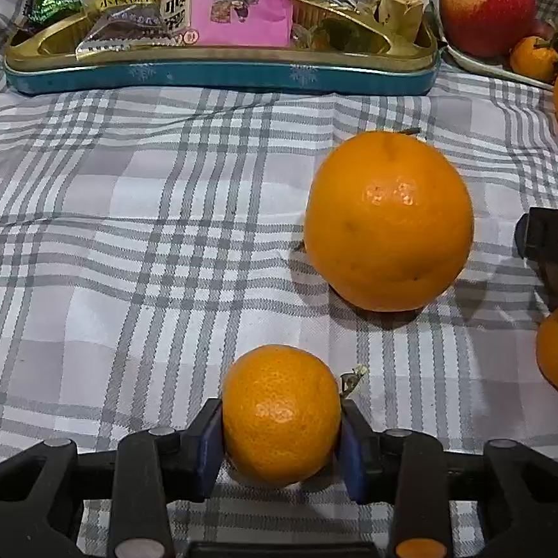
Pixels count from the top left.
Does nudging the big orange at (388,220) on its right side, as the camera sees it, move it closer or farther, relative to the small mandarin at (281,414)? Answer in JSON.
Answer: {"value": "closer"}
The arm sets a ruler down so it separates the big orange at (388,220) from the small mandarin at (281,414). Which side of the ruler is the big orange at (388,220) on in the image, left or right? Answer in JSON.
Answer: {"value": "right"}
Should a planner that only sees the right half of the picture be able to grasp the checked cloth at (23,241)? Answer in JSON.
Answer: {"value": "no"}
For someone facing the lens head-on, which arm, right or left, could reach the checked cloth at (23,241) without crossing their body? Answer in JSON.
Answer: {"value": "right"}
